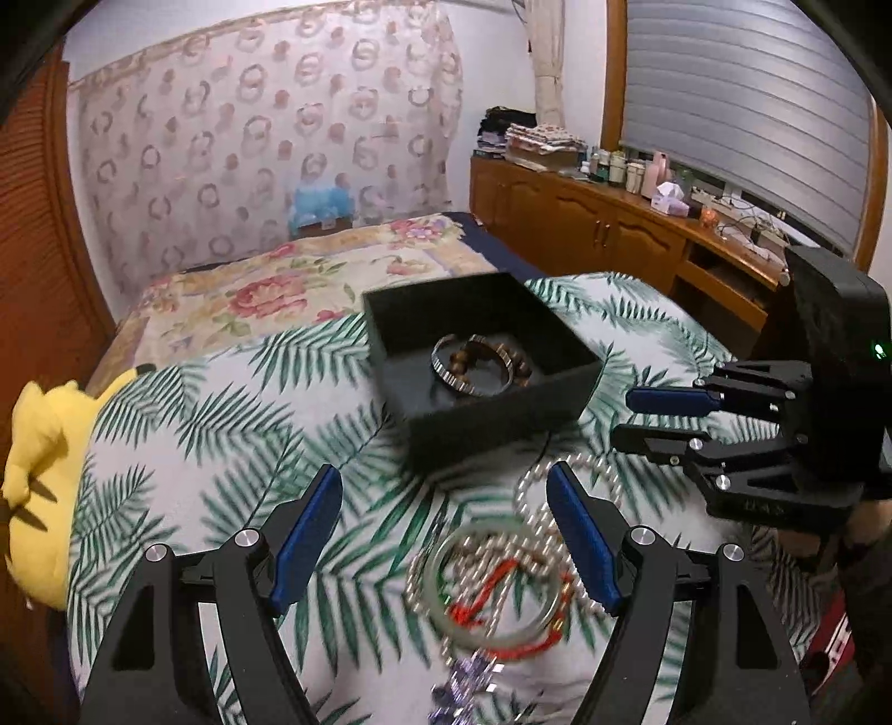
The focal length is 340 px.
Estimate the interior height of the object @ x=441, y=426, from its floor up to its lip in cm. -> Approx. 5.5 cm.
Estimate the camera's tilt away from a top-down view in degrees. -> Approx. 48 deg.
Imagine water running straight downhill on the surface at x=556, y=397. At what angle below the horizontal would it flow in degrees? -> Approx. 88 deg.
